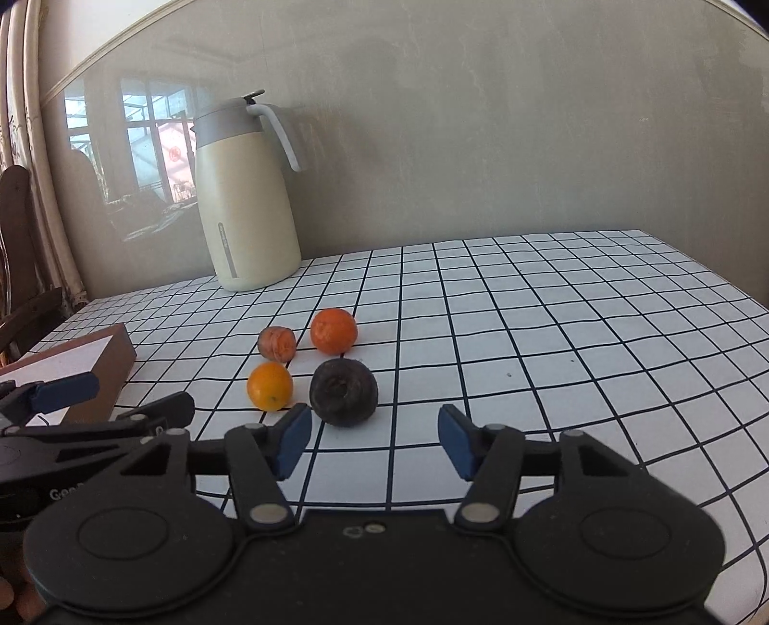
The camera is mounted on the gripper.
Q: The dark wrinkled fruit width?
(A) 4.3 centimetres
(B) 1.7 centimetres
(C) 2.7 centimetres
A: A
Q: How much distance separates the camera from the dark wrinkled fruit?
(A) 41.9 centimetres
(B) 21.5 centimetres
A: B
